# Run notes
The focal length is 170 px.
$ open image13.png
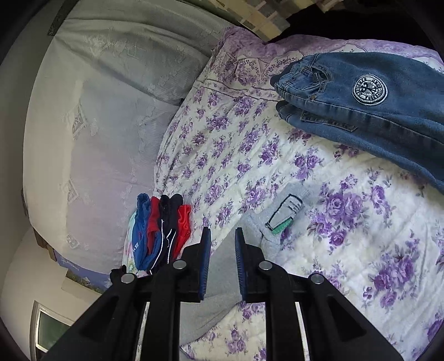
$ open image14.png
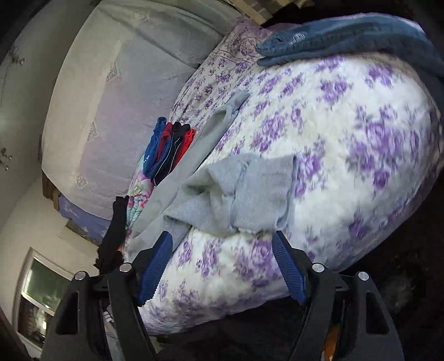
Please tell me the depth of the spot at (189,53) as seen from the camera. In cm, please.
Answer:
70.1 cm.
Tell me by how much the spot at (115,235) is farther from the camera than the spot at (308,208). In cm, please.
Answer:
81.1 cm.
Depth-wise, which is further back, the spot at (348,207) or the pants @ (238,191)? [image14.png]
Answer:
The pants @ (238,191).
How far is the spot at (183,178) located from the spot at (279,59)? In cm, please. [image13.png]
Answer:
53.9 cm.
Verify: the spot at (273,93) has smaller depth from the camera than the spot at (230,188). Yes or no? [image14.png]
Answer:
No.
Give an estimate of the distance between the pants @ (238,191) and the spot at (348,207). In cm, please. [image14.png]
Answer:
11.5 cm.
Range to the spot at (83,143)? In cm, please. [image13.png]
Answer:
63.9 cm.
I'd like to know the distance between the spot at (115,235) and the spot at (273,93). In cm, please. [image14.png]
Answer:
116.2 cm.
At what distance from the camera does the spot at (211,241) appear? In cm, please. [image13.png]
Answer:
35.5 cm.
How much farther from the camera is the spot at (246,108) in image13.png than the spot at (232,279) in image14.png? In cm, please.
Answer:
28.4 cm.
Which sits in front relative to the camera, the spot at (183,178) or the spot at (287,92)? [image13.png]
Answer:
The spot at (287,92).
